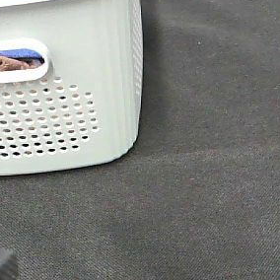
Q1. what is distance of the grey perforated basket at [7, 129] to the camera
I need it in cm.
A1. 41.9 cm, roughly.

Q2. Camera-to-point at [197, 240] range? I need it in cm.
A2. Maybe 40.9 cm.

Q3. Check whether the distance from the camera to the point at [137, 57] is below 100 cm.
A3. Yes.

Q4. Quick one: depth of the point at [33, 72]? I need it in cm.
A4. Approximately 36.7 cm.

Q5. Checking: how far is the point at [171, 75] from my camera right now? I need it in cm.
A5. I'd estimate 55.6 cm.

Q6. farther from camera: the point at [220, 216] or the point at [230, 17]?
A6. The point at [230, 17] is the more distant one.

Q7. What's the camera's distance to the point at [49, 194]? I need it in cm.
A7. 45.3 cm.

